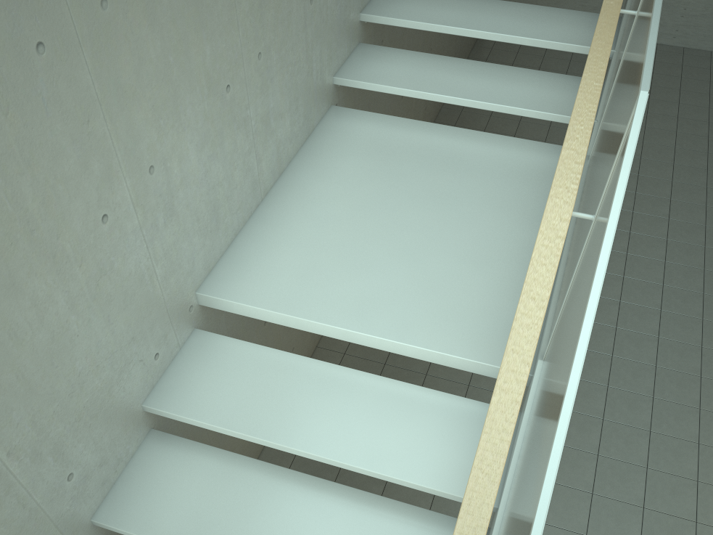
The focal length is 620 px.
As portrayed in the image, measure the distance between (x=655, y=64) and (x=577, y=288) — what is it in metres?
7.59

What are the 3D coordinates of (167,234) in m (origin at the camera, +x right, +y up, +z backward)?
(-0.74, 0.12, -2.57)

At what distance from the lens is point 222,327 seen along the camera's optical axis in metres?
3.16

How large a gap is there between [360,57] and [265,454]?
253 centimetres

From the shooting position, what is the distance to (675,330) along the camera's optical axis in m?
4.93

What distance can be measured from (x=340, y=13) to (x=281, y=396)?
2.40 meters

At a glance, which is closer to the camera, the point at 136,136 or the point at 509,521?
the point at 509,521

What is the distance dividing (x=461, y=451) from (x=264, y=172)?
1770mm

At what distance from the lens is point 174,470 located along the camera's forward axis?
245 centimetres

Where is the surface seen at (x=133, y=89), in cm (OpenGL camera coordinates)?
(-73, 55, -227)

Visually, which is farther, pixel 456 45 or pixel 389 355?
pixel 456 45

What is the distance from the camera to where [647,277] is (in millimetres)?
5428

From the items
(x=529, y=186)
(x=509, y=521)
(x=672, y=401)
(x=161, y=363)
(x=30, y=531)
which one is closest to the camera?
(x=509, y=521)

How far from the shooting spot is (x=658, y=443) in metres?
4.08

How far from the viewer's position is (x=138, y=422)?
2.52 m

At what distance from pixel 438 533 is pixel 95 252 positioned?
159 cm

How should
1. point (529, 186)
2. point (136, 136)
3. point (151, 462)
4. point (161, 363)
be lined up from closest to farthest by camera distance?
1. point (136, 136)
2. point (151, 462)
3. point (161, 363)
4. point (529, 186)

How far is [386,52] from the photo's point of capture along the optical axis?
14.3 ft

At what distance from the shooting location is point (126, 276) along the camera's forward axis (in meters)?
2.34

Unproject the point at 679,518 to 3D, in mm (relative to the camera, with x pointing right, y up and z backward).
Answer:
(2049, -1527, -3614)

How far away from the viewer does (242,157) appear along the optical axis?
311 cm

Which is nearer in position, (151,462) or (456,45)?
(151,462)

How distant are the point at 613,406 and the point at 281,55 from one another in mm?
3073
